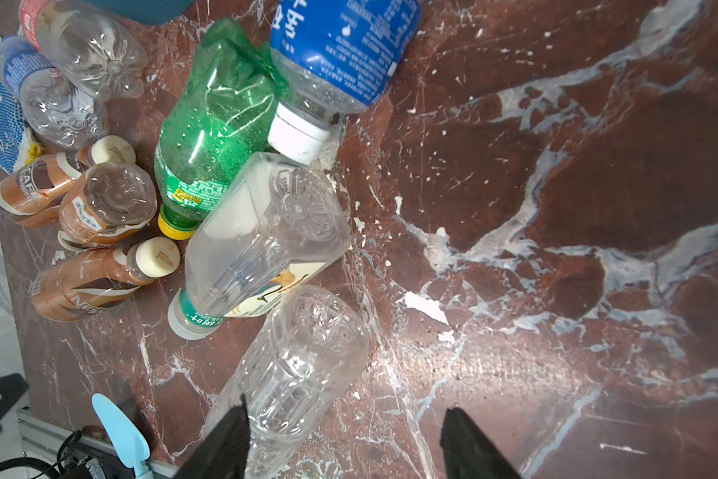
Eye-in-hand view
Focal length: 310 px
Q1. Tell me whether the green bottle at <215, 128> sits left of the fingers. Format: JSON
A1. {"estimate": true}

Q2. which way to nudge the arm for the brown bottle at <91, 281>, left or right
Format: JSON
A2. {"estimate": "left"}

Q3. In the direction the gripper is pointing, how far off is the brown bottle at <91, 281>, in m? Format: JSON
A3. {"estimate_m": 0.179}

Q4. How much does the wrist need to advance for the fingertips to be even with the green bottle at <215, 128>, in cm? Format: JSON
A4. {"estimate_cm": 12.5}

